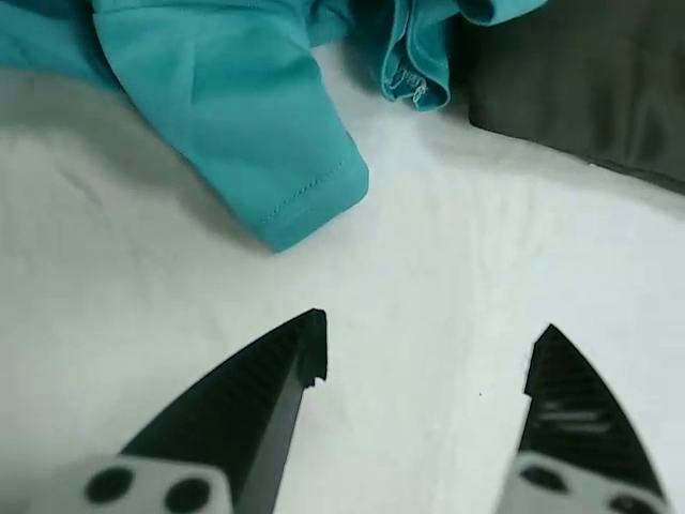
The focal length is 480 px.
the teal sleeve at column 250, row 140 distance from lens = 16.5 cm
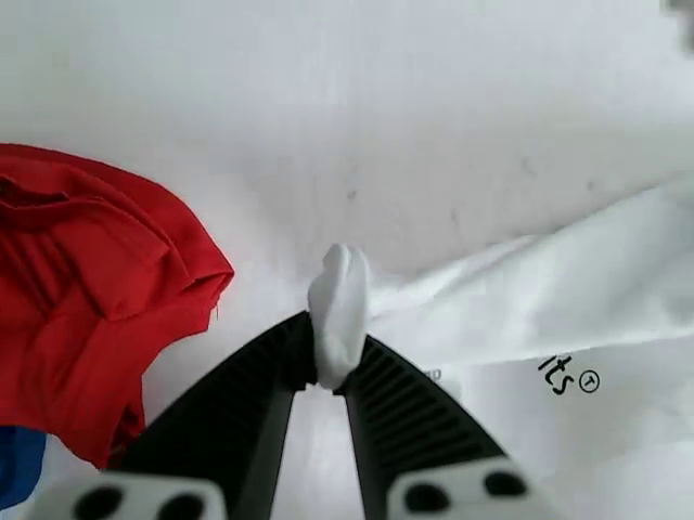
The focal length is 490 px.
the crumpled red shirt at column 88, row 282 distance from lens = 26.0 cm
